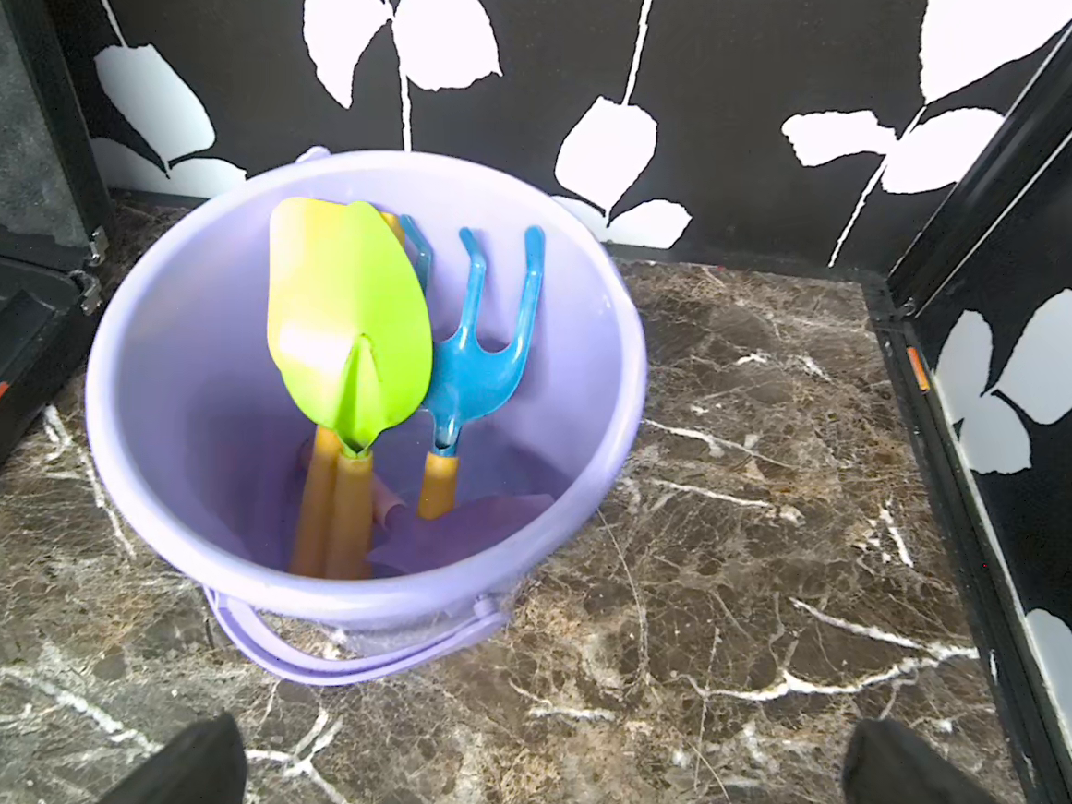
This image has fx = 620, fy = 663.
Prompt: I need the width of the bucket near (198, 423). Use metres.
Response: 0.206 meters

Prompt: What depth does the camera see the bucket near (198, 423) at, in metres?
Response: 0.274 meters

